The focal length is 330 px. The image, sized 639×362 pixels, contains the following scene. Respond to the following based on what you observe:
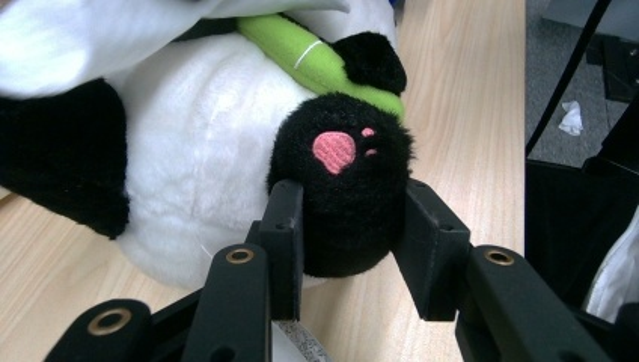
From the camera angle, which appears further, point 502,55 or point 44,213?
point 502,55

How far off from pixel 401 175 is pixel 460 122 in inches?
7.02

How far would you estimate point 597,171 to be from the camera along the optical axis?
0.400 m

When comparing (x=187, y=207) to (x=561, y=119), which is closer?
(x=187, y=207)

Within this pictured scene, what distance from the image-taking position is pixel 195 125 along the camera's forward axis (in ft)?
0.373

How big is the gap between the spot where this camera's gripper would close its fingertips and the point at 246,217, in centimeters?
3.8

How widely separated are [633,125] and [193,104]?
496mm

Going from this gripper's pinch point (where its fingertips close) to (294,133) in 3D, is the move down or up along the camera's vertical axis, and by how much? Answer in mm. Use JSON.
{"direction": "up", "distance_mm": 20}

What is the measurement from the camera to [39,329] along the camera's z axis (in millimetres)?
179

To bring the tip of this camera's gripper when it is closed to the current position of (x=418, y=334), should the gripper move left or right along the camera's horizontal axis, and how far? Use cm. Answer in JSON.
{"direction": "right", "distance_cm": 4.2}

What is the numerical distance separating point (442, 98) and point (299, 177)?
20.3 cm

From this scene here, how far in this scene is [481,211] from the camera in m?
0.201

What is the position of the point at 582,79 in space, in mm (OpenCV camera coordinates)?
(891, -345, 1099)

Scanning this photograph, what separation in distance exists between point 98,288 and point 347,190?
187 millimetres

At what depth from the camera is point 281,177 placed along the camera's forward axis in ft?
0.310

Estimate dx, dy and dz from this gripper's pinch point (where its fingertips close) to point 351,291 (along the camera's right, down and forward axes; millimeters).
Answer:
(8, 54, 68)

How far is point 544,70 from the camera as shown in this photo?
1.129 metres

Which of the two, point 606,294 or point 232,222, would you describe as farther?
point 606,294

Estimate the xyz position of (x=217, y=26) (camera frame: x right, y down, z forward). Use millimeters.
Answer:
(-40, -61, 127)

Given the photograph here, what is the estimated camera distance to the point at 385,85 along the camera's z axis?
124 mm

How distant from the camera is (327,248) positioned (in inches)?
3.24

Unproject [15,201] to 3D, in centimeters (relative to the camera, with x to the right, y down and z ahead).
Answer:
(-20.6, 1.4, 22.0)

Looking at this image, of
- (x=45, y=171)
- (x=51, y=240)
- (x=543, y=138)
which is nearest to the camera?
(x=45, y=171)

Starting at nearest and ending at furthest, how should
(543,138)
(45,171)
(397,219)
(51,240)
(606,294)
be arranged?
(397,219)
(45,171)
(51,240)
(606,294)
(543,138)

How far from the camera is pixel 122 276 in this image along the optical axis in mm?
191

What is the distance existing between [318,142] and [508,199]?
17.4cm

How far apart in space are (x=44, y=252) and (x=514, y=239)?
0.286 metres
